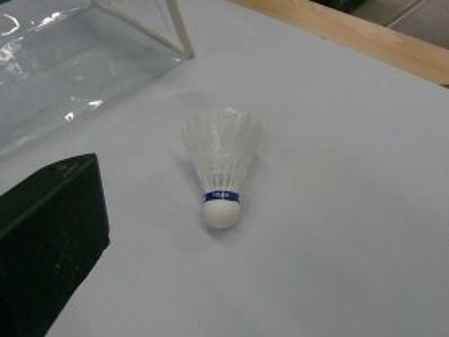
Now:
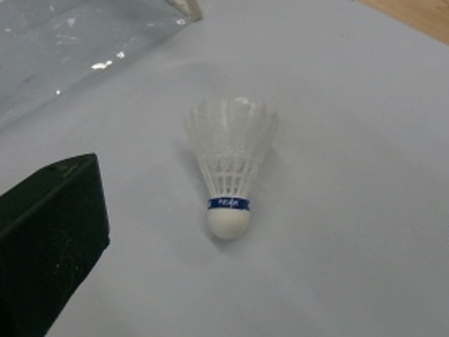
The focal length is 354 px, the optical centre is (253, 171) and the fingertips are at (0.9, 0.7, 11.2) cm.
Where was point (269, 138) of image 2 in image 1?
[255, 143]
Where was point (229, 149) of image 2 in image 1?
[220, 150]
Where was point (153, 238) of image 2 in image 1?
[154, 234]
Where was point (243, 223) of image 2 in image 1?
[234, 214]
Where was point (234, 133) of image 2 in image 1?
[224, 137]
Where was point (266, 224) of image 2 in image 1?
[255, 217]
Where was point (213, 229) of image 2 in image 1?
[207, 220]
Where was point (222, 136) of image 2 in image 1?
[214, 139]
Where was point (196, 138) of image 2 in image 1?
[192, 143]
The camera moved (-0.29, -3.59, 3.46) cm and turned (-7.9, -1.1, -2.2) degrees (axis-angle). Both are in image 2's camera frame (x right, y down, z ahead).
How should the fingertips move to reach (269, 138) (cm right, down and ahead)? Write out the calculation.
In image 1: (255, 143)
Lens distortion: small
Corrected for the turn = (255, 143) rotated by (7.9, 1.1, 2.2) degrees = (264, 93)
Parallax in y = 93 − 138 = -45 px
Pixels from centre = 93 − 171 = -78 px
Depth = (focal length × move down − pixels from centre × move ahead) ÷ parallax = (354 × (-3.59) − (-78) × 3.46) ÷ (-45) = (-1270.86 − (-269.88)) ÷ (-45) = -1000.98 ÷ (-45) = 22.2 cm
Right of the camera = (x − centre x) × depth ÷ focal length = (269 − 253) × 22.2 ÷ 354 = 1.0 cm
Down from the camera = (y − centre y) × depth ÷ focal length = (138 − 171) × 22.2 ÷ 354 = -2.1 cm
Offset = (right, down, depth) − fingertips = (1.0, -2.1, 22.2) − (0.9, 0.7, 11.2) = (0.1, -2.8, 11.0) cm
Is that point where the fingertips would close? no
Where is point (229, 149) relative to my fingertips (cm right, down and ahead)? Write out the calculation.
In image 1: (220, 150)
Lens distortion: small
Corrected for the turn = (220, 150) rotated by (7.9, 1.1, 2.2) degrees = (228, 99)
Parallax in y = 99 − 149 = -50 px
Pixels from centre = 99 − 171 = -72 px
Depth = (focal length × move down − pixels from centre × move ahead) ÷ parallax = (354 × (-3.59) − (-72) × 3.46) ÷ (-50) = (-1270.86 − (-249.12)) ÷ (-50) = -1021.74 ÷ (-50) = 20.4 cm
Right of the camera = (x − centre x) × depth ÷ focal length = (229 − 253) × 20.4 ÷ 354 = -1.4 cm
Down from the camera = (y − centre y) × depth ÷ focal length = (149 − 171) × 20.4 ÷ 354 = -1.3 cm
Offset = (right, down, depth) − fingertips = (-1.4, -1.3, 20.4) − (0.9, 0.7, 11.2) = (-2.3, -2.0, 9.2) cm
Is that point where the fingertips would close? no
